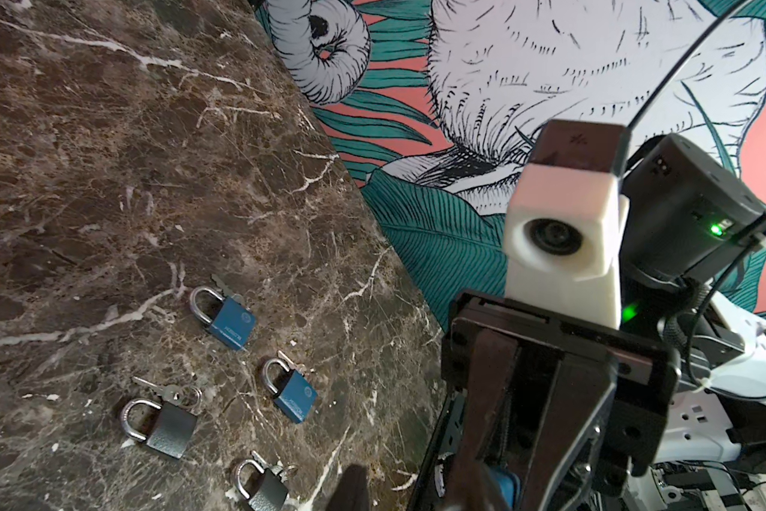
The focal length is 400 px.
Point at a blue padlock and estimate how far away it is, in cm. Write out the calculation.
Position in the image: (233, 322)
Opposite edges: (191, 293), (249, 336)
Size in pixels = √((249 − 191)² + (336 − 293)²) = 72 px
True size ≈ 6.3 cm
Distance from the camera = focal length × true size / size in pixels = 400 × 6.3 / 72 = 35.0 cm
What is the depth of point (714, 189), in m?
0.20
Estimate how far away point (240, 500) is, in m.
0.33
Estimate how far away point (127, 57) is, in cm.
42.3
